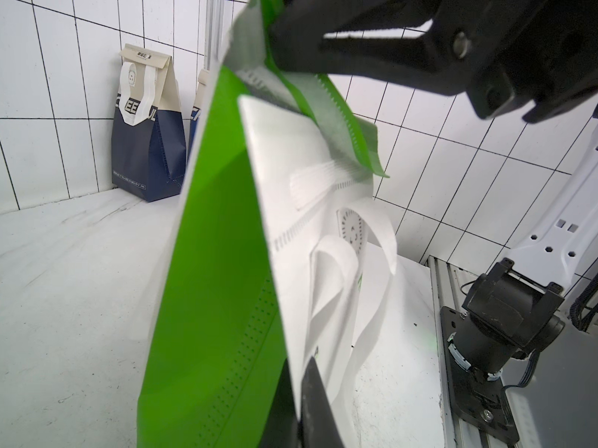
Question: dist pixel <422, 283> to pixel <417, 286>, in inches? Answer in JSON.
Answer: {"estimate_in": 0.9}

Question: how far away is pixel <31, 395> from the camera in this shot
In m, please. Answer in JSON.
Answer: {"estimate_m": 0.211}

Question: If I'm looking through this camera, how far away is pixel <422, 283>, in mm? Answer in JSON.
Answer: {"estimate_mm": 528}

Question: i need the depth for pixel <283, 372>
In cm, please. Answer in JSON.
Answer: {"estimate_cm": 8.3}

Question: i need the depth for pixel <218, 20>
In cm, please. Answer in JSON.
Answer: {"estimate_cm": 66.1}

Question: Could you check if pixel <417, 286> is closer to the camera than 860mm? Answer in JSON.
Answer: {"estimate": true}

